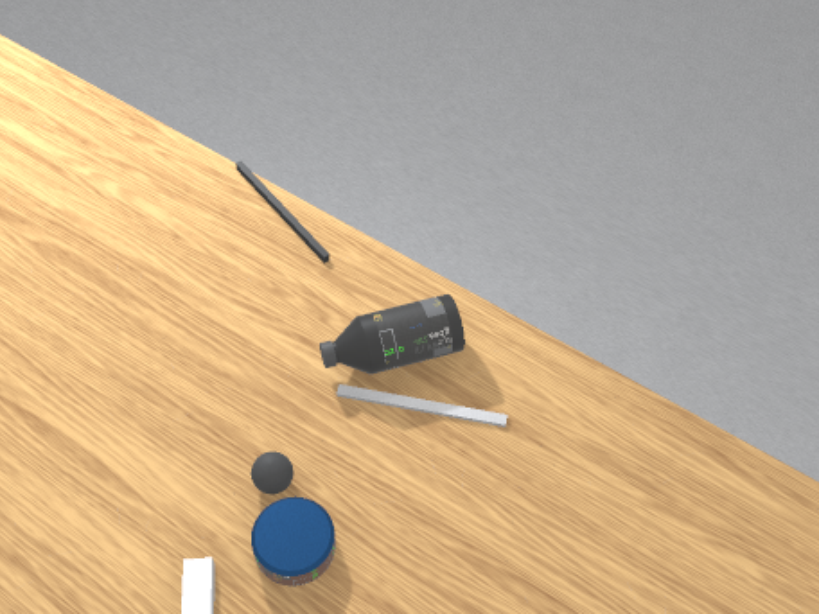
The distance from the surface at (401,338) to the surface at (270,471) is 209 mm.
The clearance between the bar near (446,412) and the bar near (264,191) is 185 mm.
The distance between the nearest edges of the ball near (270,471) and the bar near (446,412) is 105 mm.
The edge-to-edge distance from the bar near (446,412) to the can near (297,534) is 144 mm.
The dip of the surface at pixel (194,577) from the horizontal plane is 0 degrees.
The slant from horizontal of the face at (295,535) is 0 degrees.
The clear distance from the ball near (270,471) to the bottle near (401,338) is 116 mm.
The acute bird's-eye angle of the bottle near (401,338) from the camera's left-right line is 18 degrees.
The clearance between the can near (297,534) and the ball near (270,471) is 14 mm.
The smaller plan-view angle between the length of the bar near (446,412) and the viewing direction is 81 degrees.
